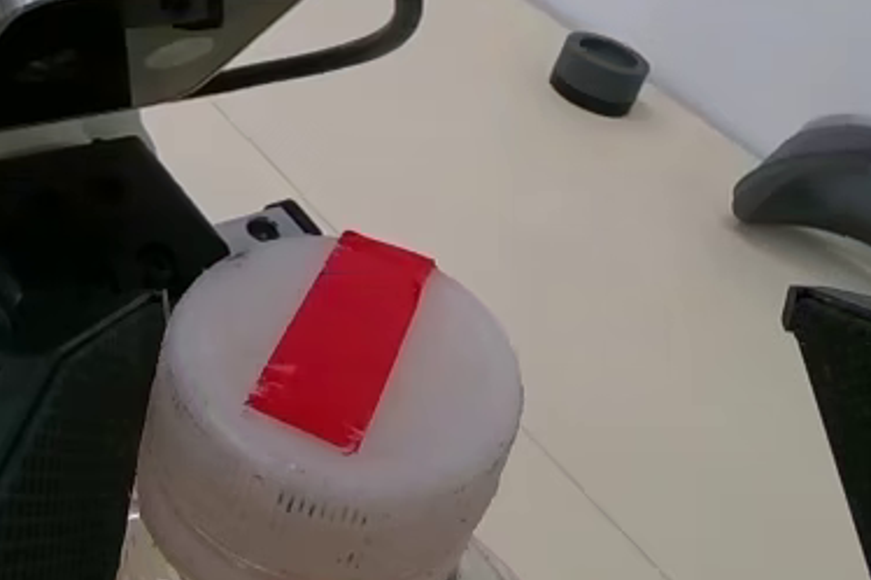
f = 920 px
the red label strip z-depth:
0.093 m
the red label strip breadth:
0.012 m
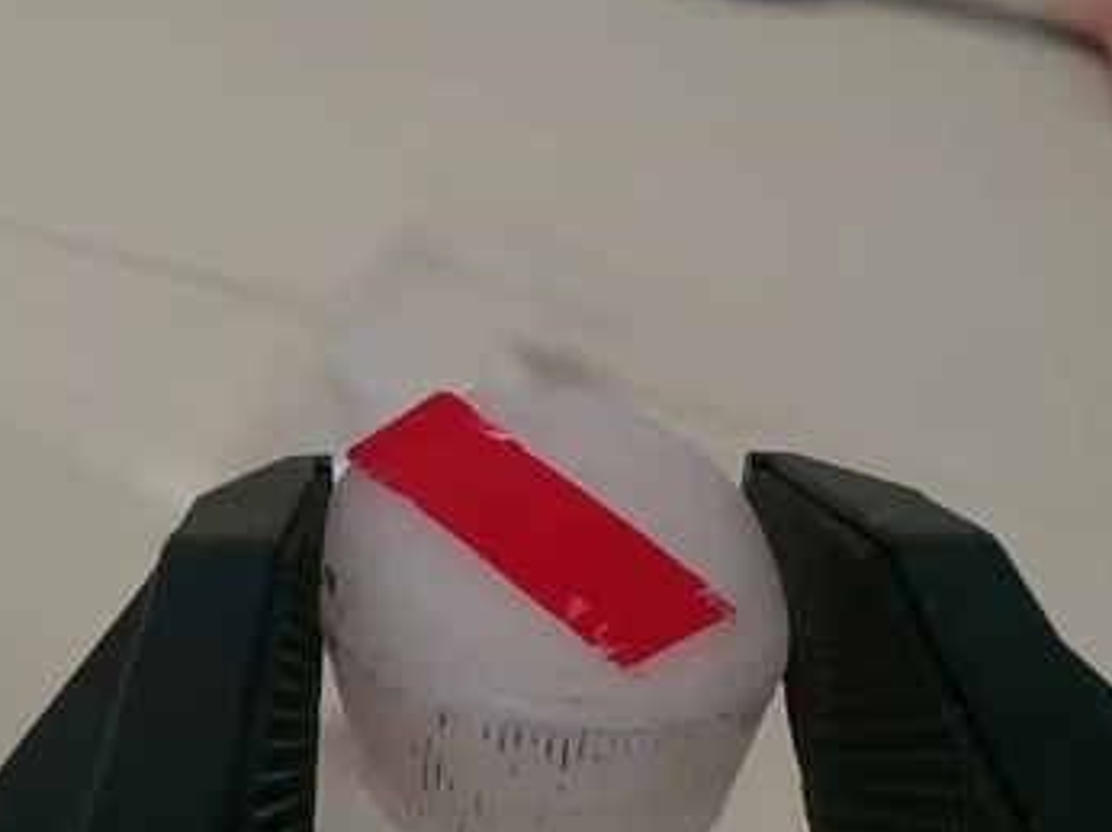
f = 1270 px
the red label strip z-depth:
0.090 m
